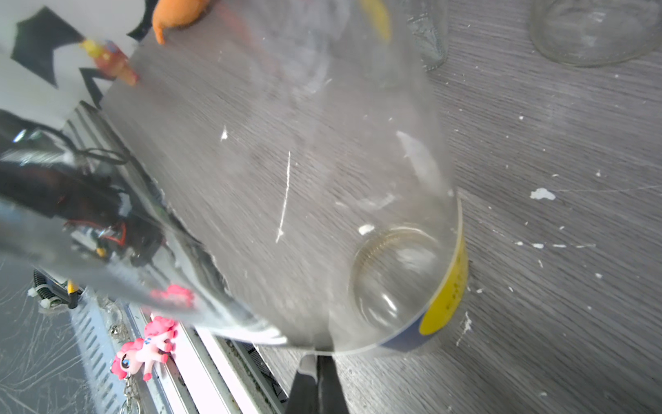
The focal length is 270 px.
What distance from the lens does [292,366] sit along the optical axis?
0.184m

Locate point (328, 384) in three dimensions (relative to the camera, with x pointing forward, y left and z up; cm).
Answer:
(7.6, 0.1, -4.6)

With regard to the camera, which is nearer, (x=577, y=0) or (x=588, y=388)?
(x=588, y=388)

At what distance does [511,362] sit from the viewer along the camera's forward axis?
5.60 inches

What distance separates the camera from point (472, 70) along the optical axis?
199 millimetres

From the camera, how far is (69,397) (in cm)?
25.3

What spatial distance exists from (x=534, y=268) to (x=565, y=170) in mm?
55

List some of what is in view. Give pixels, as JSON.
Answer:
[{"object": "label", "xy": [449, 294]}]

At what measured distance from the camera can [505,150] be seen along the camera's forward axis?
174 millimetres

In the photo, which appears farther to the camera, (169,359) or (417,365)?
(169,359)

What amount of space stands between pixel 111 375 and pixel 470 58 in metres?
0.389

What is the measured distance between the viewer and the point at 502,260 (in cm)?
15.7

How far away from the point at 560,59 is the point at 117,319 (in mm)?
405

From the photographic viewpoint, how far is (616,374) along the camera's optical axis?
0.418ft

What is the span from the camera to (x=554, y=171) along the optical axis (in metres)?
0.161

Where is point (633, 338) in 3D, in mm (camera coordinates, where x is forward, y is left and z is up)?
(129, -135, -55)

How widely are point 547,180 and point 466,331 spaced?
0.300 feet

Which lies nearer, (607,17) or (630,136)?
(630,136)
